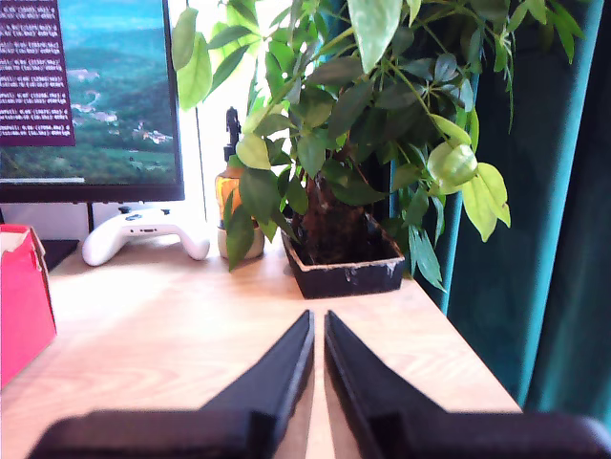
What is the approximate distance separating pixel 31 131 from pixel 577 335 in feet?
2.378

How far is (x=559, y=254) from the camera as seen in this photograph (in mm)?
615

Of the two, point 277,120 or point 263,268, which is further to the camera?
point 263,268

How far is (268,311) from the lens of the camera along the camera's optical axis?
45.6 cm

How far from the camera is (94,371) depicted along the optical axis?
14.46 inches

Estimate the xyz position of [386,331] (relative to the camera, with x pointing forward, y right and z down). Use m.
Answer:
(0.422, 0.073, 0.099)

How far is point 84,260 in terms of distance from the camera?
1.787 feet

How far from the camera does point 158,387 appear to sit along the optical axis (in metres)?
0.349

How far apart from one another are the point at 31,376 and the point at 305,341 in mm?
354

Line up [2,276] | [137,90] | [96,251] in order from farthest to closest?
[96,251] > [137,90] > [2,276]

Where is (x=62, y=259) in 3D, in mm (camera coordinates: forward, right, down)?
(562, -319, 39)

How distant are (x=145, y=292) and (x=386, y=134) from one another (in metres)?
0.316

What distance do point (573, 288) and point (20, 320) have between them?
0.656m

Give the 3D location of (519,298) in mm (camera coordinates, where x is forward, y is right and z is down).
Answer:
(645, 308, 102)

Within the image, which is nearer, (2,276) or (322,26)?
(2,276)

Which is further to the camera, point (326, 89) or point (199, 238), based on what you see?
point (199, 238)

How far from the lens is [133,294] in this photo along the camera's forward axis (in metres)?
0.486

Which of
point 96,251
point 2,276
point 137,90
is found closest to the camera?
point 2,276

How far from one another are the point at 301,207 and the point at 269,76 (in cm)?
14.6

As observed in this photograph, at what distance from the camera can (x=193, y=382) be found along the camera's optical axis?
1.162 ft

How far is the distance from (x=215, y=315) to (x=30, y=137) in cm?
24.9

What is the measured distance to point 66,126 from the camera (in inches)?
16.55

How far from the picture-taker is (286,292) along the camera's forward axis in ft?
1.616
